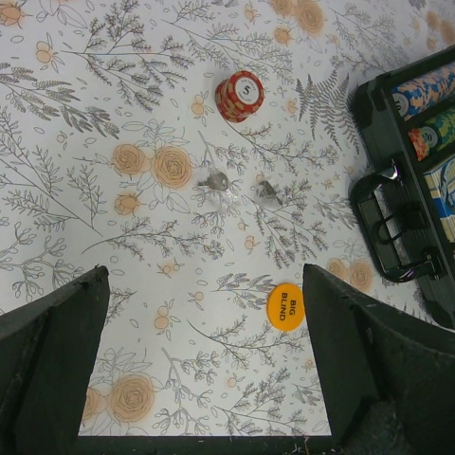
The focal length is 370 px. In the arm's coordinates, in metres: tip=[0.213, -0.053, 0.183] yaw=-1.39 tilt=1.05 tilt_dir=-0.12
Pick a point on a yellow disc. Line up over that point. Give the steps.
Yellow disc: pixel (286, 302)
Where the gripper would land: (108, 273)
Error right in the picture: about 0.181 m
Error up in the picture: about -0.032 m
Picture right, in the arm's axes = (cos(yaw), sin(yaw)) = (cos(-1.39), sin(-1.39)) = (0.180, -0.984)
Picture up, in the arm's axes = (-sin(yaw), cos(yaw)) = (0.984, 0.180)
Move = error right * picture right + error up * picture up = 0.181 * (0.180, -0.984) + (-0.032) * (0.984, 0.180) = (0.001, -0.184) m
Goal = tip + move = (0.213, -0.053) + (0.001, -0.184) = (0.214, -0.237) m
Length of the move = sqrt(0.001^2 + (-0.184)^2) = 0.184 m
Lined up to begin with (within 0.02 m)? 0.184 >= 0.02, so no
